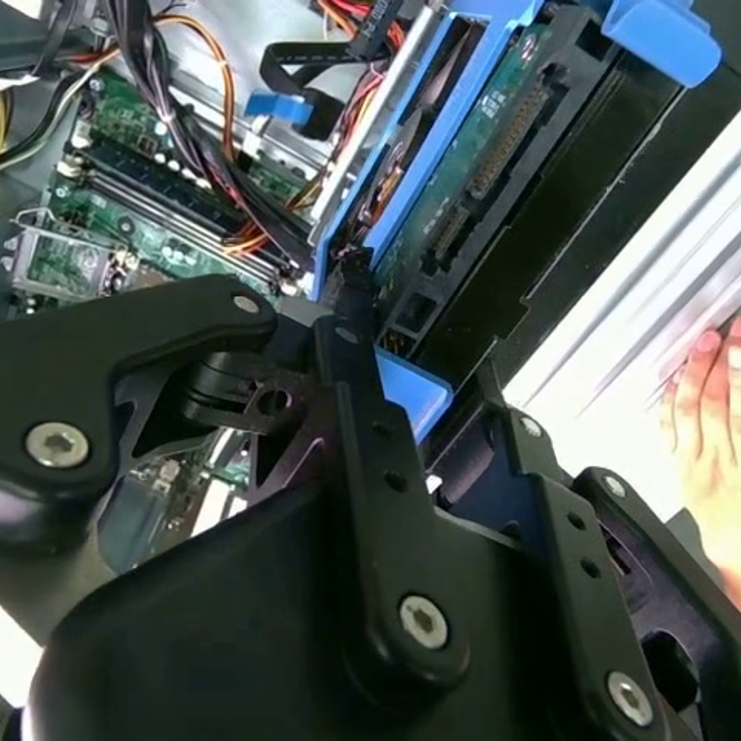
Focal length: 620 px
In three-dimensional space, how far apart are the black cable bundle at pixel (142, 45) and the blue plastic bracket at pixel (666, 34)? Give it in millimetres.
Approx. 248 millimeters.
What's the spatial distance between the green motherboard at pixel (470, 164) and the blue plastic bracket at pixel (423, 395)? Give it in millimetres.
Approx. 46 millimeters.
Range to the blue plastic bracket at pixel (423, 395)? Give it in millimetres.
Approx. 125 millimeters.
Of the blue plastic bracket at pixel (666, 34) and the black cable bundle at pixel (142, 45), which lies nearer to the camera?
The blue plastic bracket.
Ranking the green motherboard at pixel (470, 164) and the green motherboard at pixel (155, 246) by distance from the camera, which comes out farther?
The green motherboard at pixel (155, 246).
